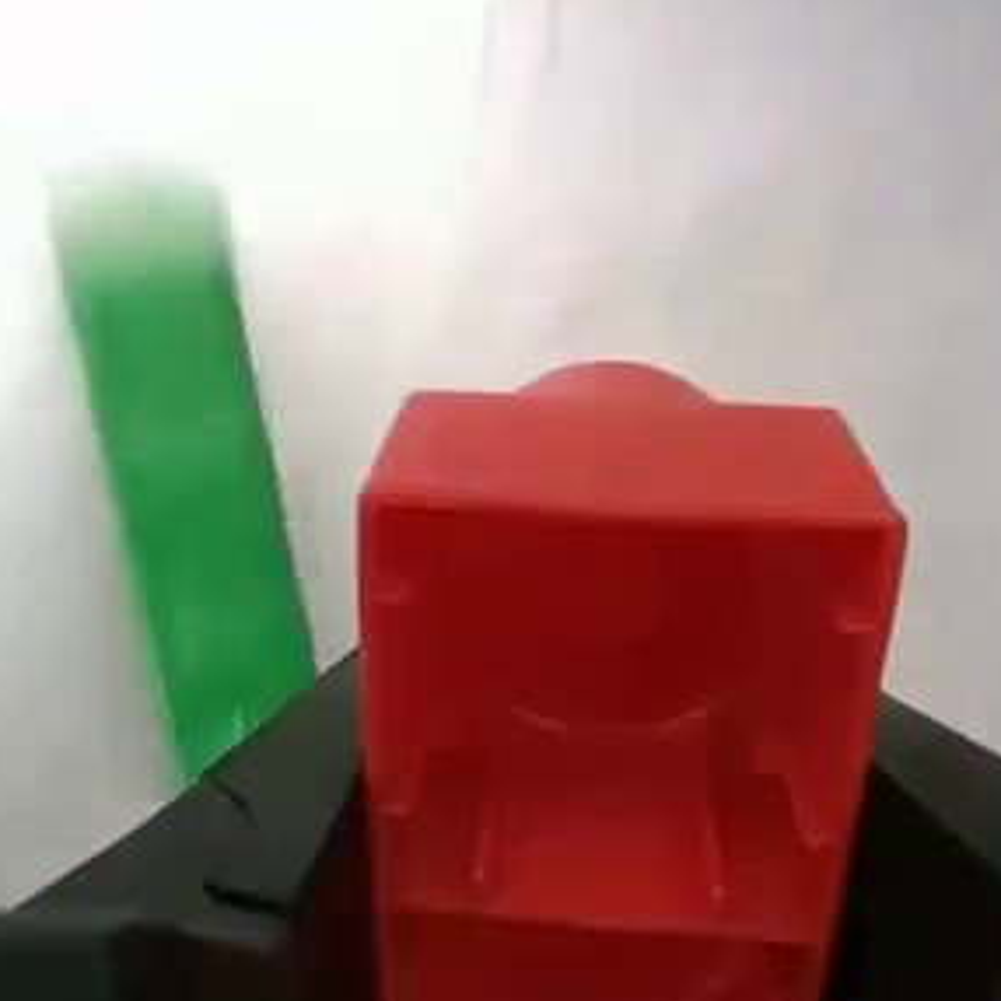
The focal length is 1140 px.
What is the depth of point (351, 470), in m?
0.253
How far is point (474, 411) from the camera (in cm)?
7.9
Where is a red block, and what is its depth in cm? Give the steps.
Location: (631, 537)
Opposite edges: (365, 736), (869, 736)
Size in pixels = 869 - 365 = 504 px
Physical size ≈ 3.1 cm
Depth = focal length * physical size / size in pixels = 1140 * 3.1 / 504 = 7.0 cm
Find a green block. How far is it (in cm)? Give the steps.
Location: (141, 239)
Opposite edges: (113, 484), (271, 453)
Size in pixels = sqrt((271 - 113)^2 + (484 - 453)^2) = 161 px
Physical size ≈ 3.2 cm
Depth = focal length * physical size / size in pixels = 1140 * 3.2 / 161 = 22.7 cm
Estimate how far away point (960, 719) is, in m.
0.312
